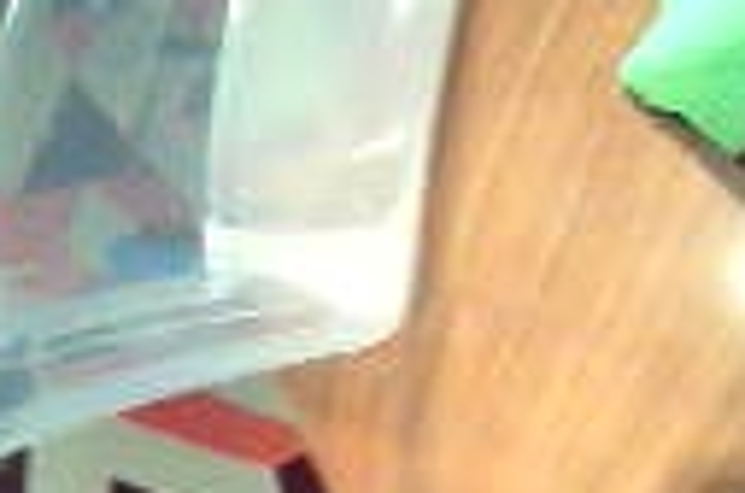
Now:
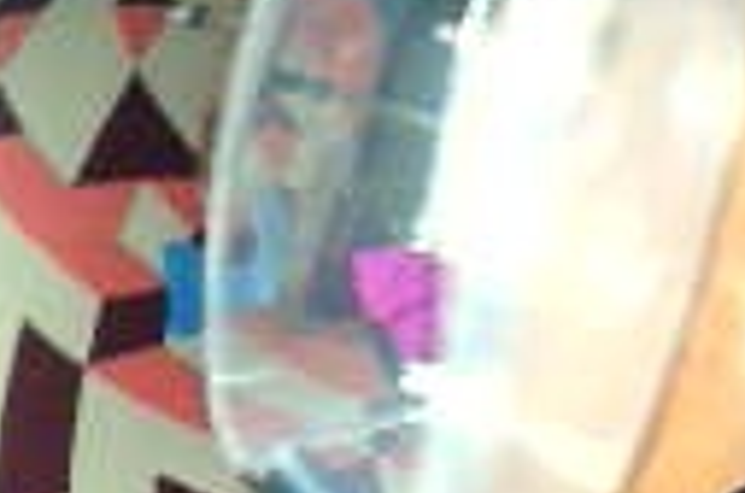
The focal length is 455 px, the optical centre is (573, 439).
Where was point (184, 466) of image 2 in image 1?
[137, 467]
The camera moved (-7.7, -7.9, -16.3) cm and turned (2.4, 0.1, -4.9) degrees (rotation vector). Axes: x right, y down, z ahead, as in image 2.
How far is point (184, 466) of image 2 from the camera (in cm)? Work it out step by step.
Match in image 1: (137, 467)
Lens distortion: too large to triangulate
Estimated depth: about 128.1 cm
